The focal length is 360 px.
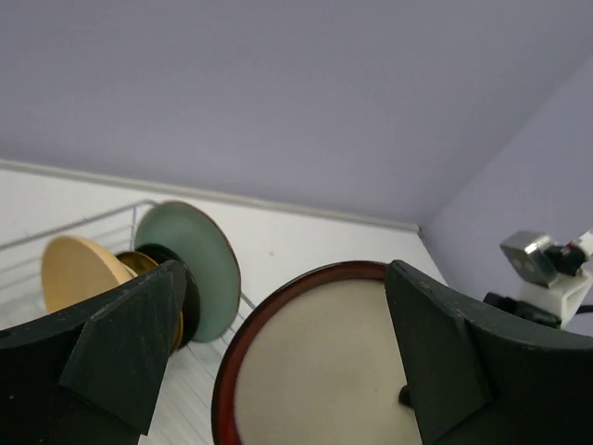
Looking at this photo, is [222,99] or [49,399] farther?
[222,99]

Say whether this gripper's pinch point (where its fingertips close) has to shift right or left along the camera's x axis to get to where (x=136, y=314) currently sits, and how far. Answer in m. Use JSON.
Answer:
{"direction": "left", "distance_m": 0.042}

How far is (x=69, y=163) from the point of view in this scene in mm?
664

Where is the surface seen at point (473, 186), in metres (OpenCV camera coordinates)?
(0.478, -0.112, 0.987)

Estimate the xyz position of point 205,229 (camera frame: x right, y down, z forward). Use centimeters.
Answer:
(-11.7, 0.2, 45.4)

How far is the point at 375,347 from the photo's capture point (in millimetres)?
271

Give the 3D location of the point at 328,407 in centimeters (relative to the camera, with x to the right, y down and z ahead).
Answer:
(2.2, 13.6, 27.3)

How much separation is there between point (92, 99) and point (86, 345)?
63.3 centimetres

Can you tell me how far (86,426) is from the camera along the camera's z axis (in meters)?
0.082

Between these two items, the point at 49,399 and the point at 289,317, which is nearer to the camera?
the point at 49,399

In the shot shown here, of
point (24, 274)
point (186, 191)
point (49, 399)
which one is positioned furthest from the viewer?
point (186, 191)

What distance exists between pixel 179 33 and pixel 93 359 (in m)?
0.584

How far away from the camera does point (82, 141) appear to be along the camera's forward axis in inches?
25.18

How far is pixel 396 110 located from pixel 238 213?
0.402 m

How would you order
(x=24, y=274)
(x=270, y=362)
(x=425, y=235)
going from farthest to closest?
(x=425, y=235) → (x=24, y=274) → (x=270, y=362)

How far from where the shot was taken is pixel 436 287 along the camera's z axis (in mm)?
109

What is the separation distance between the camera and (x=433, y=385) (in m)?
0.101

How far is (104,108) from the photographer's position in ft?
1.987

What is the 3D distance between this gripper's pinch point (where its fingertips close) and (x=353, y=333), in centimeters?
14.0

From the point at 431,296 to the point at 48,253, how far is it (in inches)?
17.48

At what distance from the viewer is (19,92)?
55.5cm

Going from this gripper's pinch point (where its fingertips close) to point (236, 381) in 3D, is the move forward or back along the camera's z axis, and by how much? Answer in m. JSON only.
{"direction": "forward", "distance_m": 0.096}

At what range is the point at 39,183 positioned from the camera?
2.039ft

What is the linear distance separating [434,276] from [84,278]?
2.712 feet

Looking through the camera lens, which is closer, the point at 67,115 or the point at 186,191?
the point at 67,115

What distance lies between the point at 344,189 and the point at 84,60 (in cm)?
59.1

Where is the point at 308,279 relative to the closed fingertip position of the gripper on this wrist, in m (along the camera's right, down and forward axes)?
(0.012, 0.019, 0.099)
